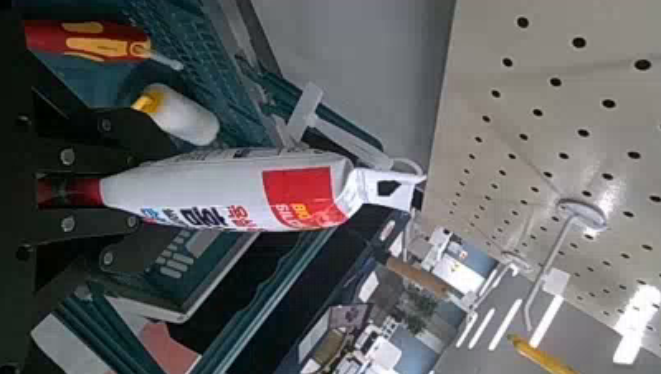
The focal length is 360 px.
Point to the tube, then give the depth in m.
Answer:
(233, 192), 0.089 m

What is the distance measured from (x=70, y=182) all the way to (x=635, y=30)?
0.224m

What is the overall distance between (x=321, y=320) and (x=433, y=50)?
1.537 m

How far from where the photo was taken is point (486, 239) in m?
0.446

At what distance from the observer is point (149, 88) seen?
35.7cm

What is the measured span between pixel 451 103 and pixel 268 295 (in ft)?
0.641

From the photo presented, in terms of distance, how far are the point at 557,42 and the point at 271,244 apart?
1.503 metres

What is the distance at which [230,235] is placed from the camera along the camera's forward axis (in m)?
0.382

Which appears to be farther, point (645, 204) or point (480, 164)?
point (480, 164)

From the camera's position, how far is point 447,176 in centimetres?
37.8

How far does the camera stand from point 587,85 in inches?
7.50

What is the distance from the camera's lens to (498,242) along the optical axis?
43.0 cm

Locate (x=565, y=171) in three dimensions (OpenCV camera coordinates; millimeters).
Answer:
(170, -11, 255)

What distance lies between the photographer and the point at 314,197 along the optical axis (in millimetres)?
83

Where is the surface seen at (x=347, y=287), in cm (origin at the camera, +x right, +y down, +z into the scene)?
(8.4, 47.8, 169.5)

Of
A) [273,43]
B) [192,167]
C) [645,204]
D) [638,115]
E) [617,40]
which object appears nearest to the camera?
[192,167]

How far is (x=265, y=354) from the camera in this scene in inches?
58.71

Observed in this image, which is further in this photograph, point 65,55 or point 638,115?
point 65,55
